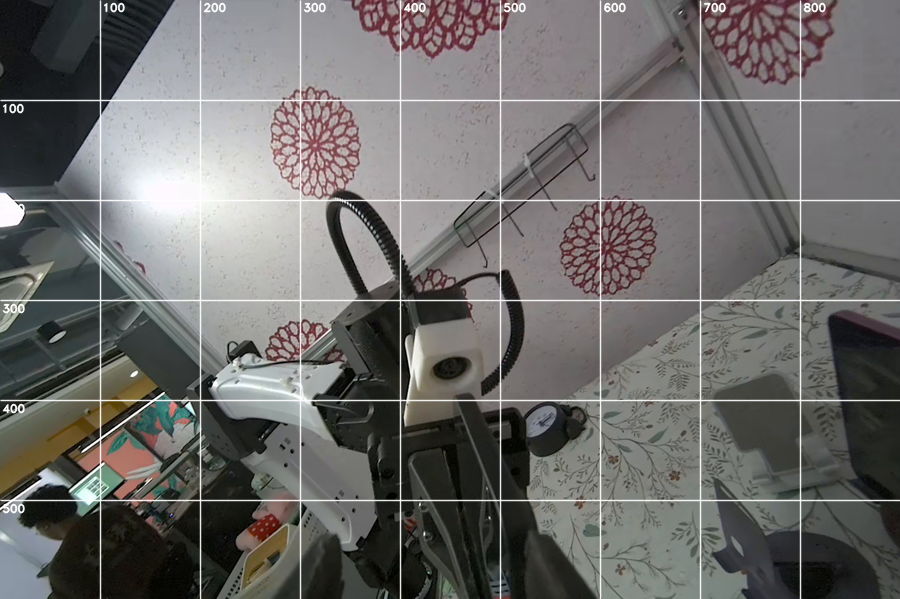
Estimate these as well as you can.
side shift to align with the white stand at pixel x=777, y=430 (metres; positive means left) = -0.340
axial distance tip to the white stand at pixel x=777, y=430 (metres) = 0.234
